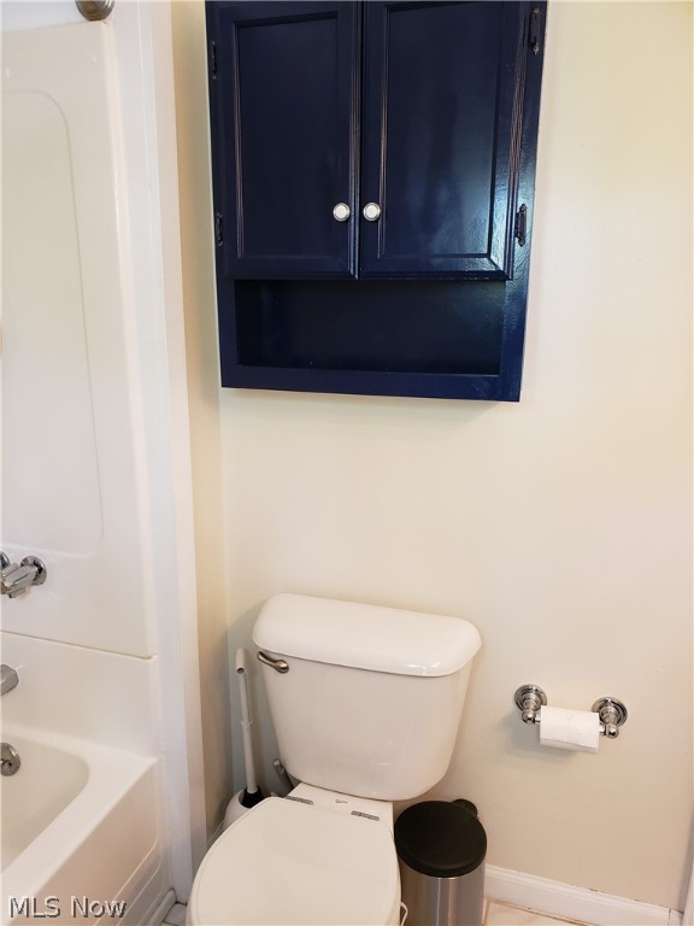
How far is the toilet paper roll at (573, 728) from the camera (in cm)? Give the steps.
Edges: (538, 725), (600, 733)
Physical span ≈ 12.4 cm
Span in pixels = √((600 − 538)² + (733 − 725)²) = 63 px
Focal length ≈ 690 px
Distance from the camera = focal length × physical span / span in pixels = 690 × 12.4 / 63 = 135.8 cm
